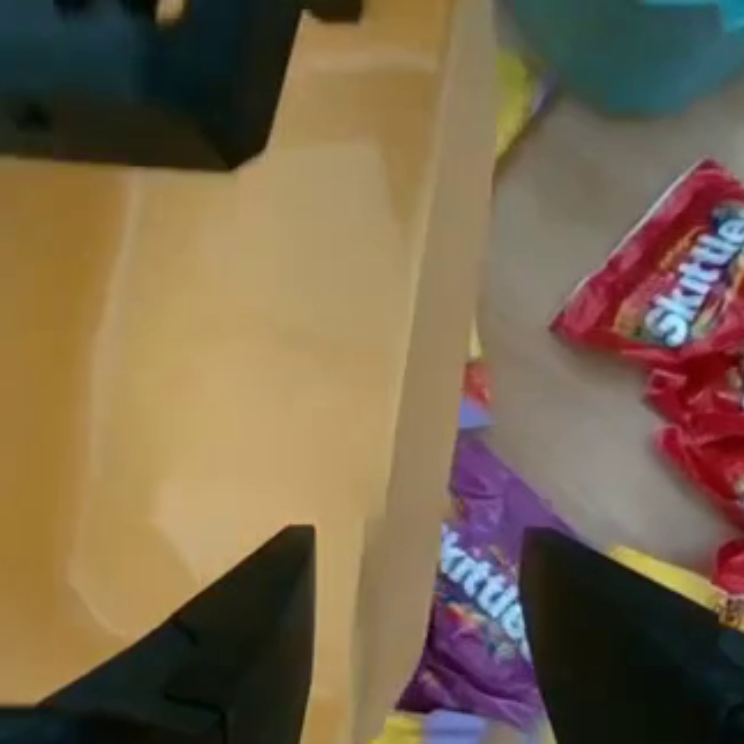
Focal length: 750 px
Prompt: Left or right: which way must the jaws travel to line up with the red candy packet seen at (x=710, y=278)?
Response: Right.

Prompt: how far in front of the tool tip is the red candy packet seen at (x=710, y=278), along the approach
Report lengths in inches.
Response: Looks like 5.8 in.

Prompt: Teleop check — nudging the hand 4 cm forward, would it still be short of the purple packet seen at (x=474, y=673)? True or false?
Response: true

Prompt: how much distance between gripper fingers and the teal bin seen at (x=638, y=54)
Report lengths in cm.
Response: Roughly 21.1 cm.

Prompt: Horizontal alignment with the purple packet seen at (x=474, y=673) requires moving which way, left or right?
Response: Pretty sure it's right.

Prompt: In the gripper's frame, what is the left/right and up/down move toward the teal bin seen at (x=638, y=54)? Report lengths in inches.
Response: To line the gripper up with the teal bin seen at (x=638, y=54) in its own frame, it should move 3.3 in right and 3.3 in up.

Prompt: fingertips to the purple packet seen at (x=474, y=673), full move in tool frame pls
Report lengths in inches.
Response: It's 1.2 in right, 4.0 in down and 3.8 in forward.

